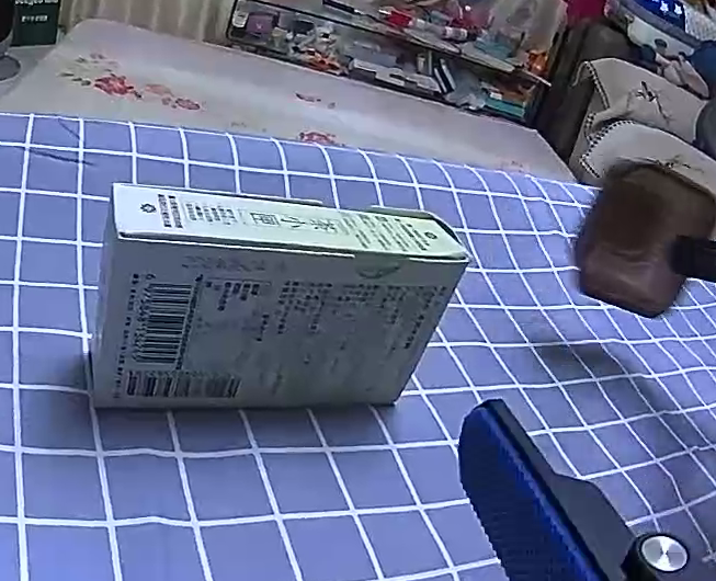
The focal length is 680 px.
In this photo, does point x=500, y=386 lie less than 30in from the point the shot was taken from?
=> Yes
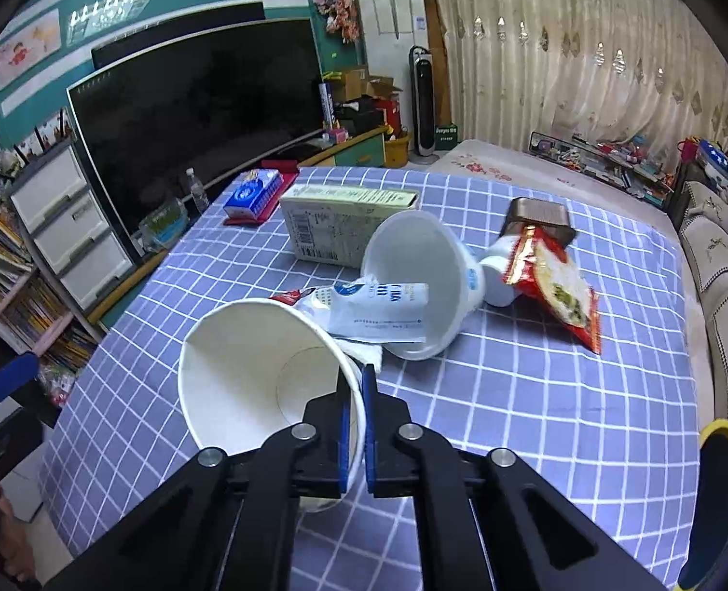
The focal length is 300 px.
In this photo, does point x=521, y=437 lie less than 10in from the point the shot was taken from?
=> Yes
